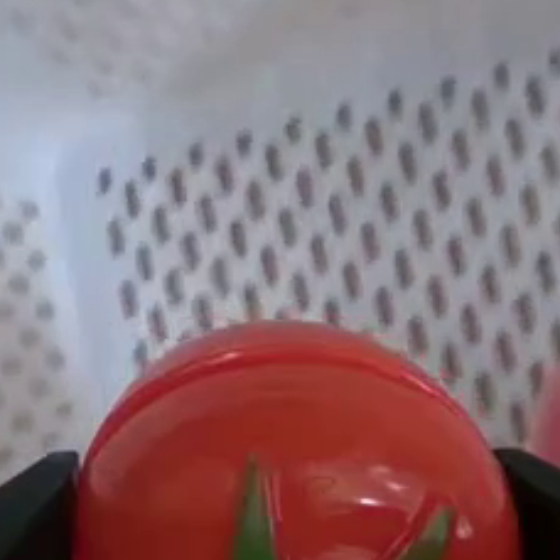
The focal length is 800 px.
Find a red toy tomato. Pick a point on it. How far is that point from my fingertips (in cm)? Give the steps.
Where the fingertips would meet: at (298, 484), depth ≈ 10.9 cm
Red toy tomato: at (298, 544), depth ≈ 8.3 cm
Forward = object depth − fingertip depth = 8.3 − 10.9 = -2.6 cm
Right of the fingertips ≈ -0.3 cm
Down from the fingertips ≈ 0.2 cm
Straight-line distance = √(forward² + right² + down²) = √((-2.6)² + (-0.3)² + 0.2²) = 2.6 cm
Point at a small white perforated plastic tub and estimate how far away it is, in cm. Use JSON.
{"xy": [512, 136], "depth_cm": 16.1}
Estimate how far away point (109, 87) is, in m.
0.165
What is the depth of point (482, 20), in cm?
15.6
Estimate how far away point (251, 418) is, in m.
0.085
